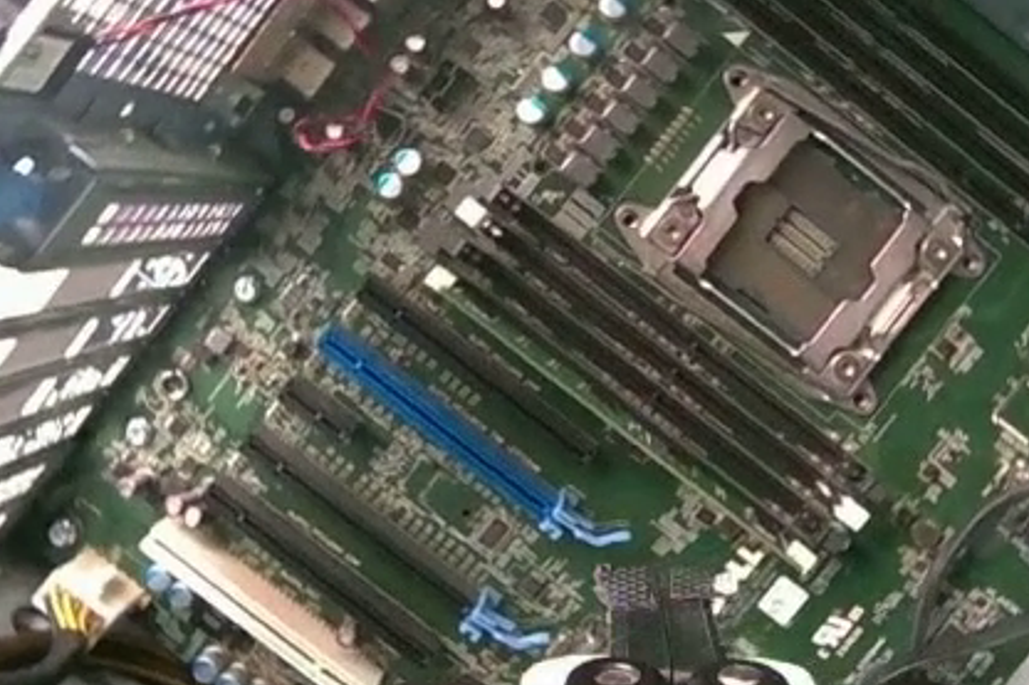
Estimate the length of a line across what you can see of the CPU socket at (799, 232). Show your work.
Physical span ≈ 8.5 cm
Endpoints: (700, 154), (912, 321)
Span in pixels = √((912 - 700)² + (321 - 154)²) = 270 px
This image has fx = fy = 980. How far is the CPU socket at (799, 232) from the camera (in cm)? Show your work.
Depth = focal length × physical span / span in pixels = 980 × 8.5 / 270 = 30.9 cm
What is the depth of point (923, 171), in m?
0.304
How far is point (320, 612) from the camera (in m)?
0.315
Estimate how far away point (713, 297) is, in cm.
30.9
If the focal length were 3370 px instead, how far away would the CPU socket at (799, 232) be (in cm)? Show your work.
Depth = focal length × physical span / span in pixels = 3370 × 8.5 / 270 = 106.1 cm
